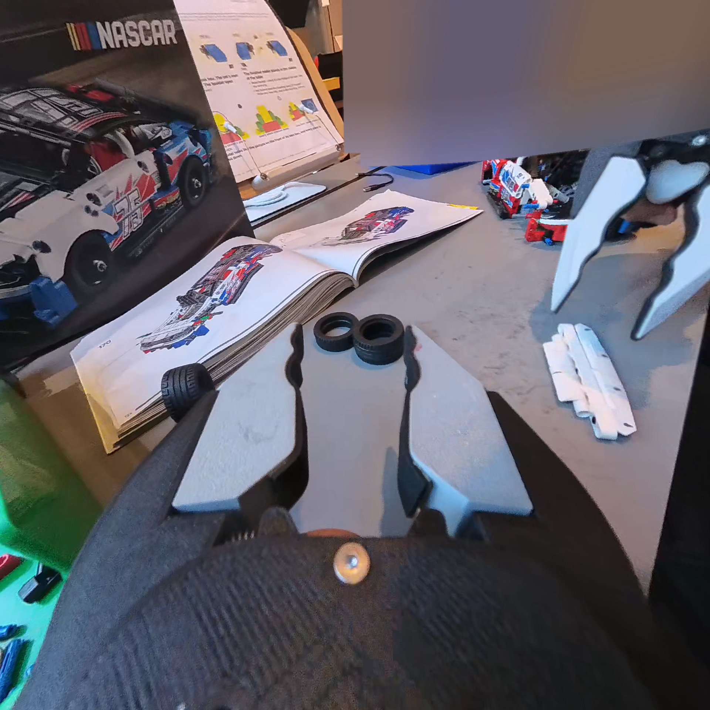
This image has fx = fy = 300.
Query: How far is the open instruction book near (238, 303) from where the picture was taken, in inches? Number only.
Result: 11.8
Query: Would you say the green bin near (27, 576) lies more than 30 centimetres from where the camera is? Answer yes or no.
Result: no
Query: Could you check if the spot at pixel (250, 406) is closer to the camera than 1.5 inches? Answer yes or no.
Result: no
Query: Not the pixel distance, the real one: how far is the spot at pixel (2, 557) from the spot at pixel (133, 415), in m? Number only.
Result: 0.095
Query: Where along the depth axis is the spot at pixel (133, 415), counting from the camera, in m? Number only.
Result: 0.227
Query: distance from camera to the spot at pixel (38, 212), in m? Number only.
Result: 0.290
